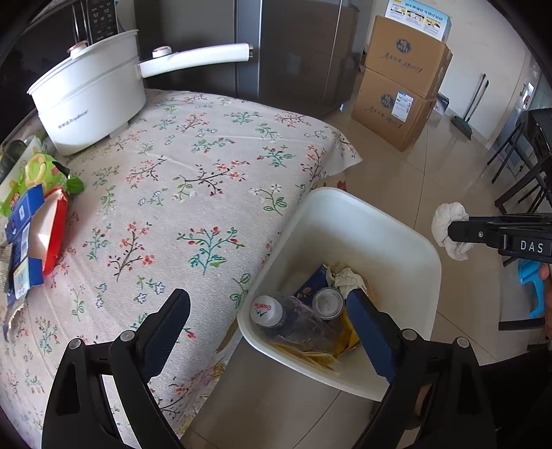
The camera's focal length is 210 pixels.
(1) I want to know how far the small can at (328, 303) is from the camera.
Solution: Depth: 310 mm.
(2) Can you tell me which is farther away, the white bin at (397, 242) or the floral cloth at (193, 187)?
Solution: the white bin
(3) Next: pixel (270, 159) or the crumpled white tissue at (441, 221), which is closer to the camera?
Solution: Should be the crumpled white tissue at (441, 221).
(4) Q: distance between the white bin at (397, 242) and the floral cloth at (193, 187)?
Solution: ~285 mm
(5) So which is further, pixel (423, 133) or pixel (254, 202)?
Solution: Looks like pixel (423, 133).
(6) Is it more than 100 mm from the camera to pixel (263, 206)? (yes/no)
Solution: yes
